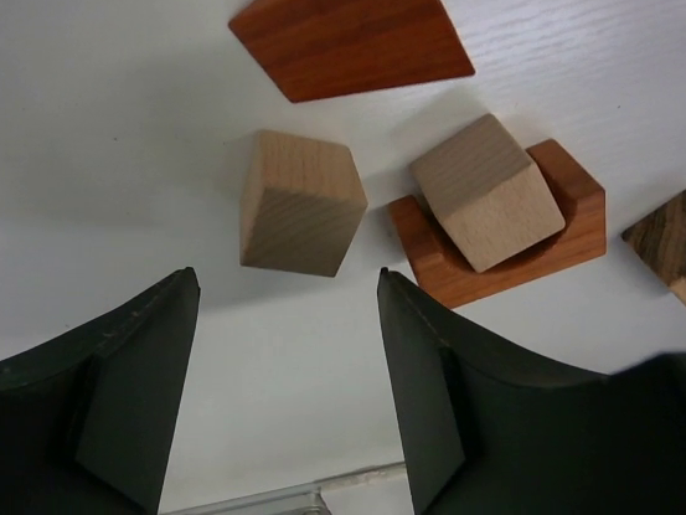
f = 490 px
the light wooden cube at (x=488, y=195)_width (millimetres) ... 30
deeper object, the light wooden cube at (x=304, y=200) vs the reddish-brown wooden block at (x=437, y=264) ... reddish-brown wooden block
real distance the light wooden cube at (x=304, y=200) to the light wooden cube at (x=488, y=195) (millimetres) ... 51
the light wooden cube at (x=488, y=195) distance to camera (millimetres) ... 134
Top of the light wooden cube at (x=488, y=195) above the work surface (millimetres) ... 30
